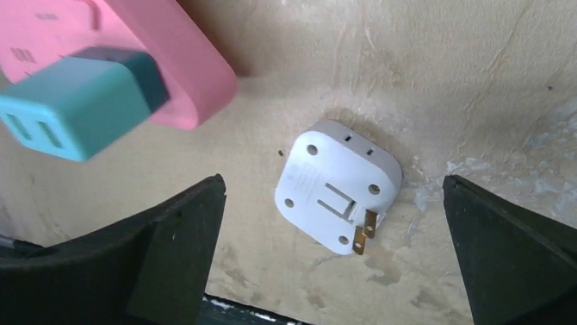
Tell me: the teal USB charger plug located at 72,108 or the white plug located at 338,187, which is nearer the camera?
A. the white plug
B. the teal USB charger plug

B

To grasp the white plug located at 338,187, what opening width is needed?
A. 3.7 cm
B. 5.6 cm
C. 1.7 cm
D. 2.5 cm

B

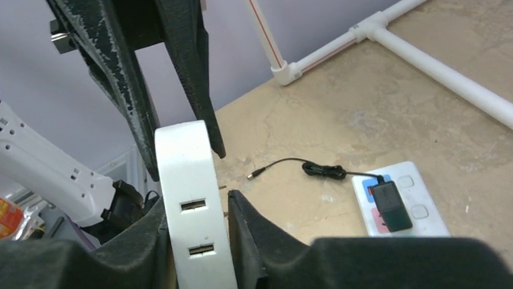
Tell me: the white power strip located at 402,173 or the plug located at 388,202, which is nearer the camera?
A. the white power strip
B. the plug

B

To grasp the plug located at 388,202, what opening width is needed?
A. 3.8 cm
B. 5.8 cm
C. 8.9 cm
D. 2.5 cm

D

